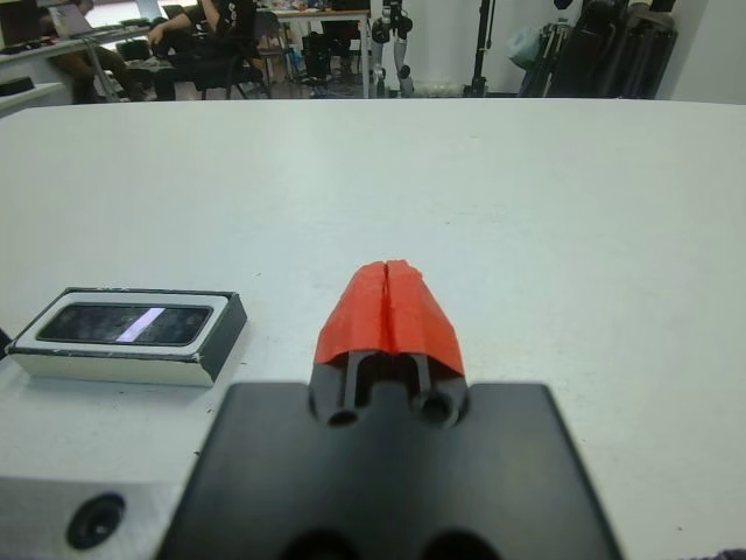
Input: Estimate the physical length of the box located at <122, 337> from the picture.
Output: 10.6cm
